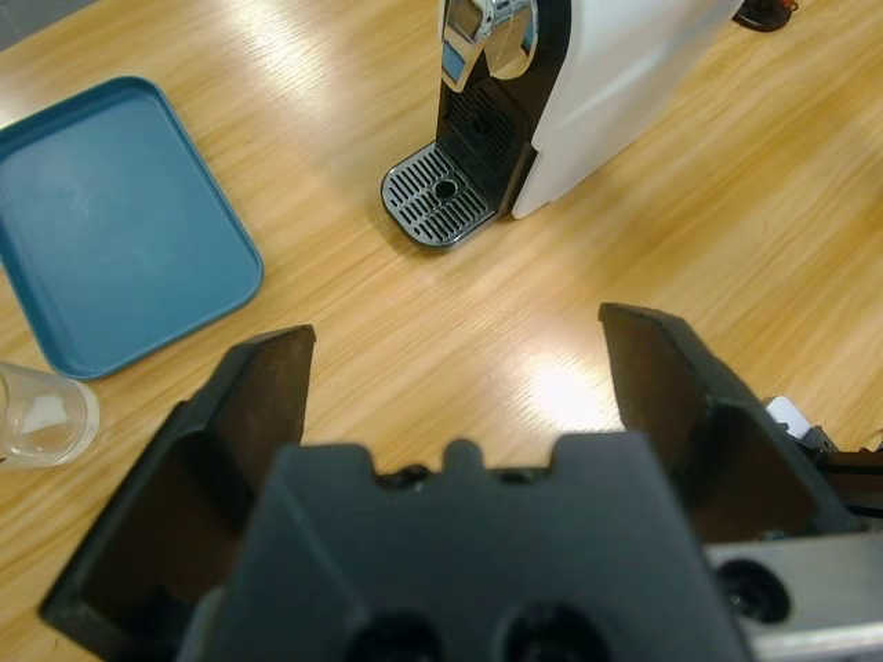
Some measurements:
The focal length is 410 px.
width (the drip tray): 7.2 cm
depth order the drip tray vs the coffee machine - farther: the drip tray
